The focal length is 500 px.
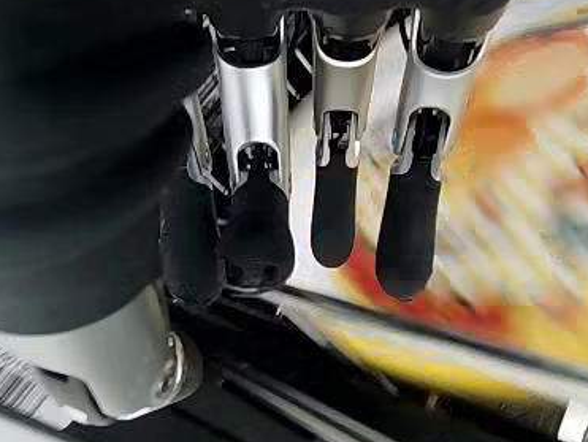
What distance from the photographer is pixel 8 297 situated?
0.223 feet

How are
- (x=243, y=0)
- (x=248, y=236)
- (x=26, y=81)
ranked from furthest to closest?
1. (x=248, y=236)
2. (x=243, y=0)
3. (x=26, y=81)

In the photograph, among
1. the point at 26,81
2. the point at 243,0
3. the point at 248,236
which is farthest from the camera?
the point at 248,236

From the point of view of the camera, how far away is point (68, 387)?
0.307 feet

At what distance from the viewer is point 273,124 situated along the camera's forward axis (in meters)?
0.127

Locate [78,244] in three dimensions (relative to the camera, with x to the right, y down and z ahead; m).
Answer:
(-0.027, 0.003, 0.063)

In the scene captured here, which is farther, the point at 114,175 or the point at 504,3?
the point at 504,3

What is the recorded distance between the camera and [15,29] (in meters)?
0.044

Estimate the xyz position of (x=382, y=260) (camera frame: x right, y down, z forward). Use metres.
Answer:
(0.024, 0.011, 0.132)

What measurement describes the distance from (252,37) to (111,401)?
0.263ft

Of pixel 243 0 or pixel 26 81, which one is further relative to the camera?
pixel 243 0

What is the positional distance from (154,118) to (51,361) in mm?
50

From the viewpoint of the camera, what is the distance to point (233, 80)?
0.388ft

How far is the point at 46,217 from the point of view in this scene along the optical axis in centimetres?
5.8

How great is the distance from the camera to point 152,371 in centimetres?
10.4

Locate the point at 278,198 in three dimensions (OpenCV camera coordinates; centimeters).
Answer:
(-0.4, -0.6, 12.5)

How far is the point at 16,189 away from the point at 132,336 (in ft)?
0.137

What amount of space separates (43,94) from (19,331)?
0.141 feet

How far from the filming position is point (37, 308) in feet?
0.232

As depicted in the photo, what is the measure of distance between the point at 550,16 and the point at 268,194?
17.8 cm

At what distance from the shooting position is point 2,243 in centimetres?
5.8

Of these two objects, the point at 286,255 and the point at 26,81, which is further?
the point at 286,255
